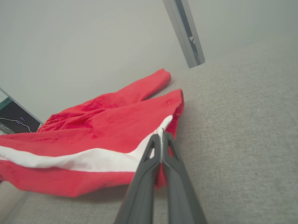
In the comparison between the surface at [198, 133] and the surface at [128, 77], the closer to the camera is the surface at [198, 133].
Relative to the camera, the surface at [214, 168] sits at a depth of 11.8 centimeters.
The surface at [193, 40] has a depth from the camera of 56.2 centimeters.
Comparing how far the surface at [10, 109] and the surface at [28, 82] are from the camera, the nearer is the surface at [28, 82].
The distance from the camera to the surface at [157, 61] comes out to 62.6 centimeters.
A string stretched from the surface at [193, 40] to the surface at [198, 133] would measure 50.4 centimeters.
